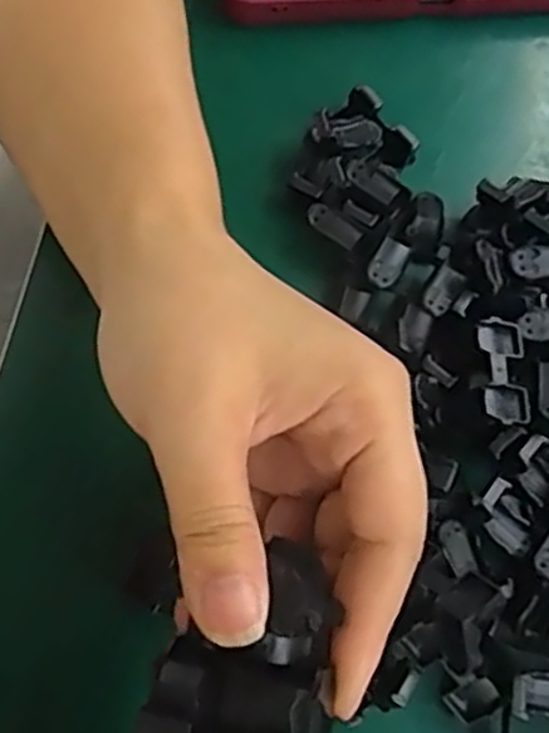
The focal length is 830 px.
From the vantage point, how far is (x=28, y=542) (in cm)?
26.4

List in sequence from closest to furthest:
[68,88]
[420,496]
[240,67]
[420,496] → [68,88] → [240,67]

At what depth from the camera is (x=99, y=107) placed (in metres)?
0.246

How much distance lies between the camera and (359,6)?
360 mm

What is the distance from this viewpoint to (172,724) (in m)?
0.192

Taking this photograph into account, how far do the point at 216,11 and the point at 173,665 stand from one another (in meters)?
0.273

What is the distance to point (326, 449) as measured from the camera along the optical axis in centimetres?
21.2

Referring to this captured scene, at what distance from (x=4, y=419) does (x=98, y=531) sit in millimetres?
50

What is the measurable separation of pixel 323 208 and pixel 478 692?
172 millimetres

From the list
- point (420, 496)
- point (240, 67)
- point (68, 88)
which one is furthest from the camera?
point (240, 67)

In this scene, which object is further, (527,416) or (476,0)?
(476,0)

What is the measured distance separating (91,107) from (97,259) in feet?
0.160

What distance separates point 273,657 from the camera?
0.646 ft

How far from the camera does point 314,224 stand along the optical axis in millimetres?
313

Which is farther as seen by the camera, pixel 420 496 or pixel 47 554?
pixel 47 554

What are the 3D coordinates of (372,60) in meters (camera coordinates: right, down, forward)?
(0.040, -0.131, 0.363)

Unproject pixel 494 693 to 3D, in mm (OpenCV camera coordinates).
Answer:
(64, 98, 258)

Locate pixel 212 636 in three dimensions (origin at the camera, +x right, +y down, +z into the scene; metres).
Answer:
(-0.014, 0.060, 0.182)

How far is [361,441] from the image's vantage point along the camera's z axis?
204mm

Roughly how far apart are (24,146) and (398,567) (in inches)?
7.43

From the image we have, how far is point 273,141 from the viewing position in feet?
1.111

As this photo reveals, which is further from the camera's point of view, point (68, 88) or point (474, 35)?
point (474, 35)

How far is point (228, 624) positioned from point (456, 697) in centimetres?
11.2
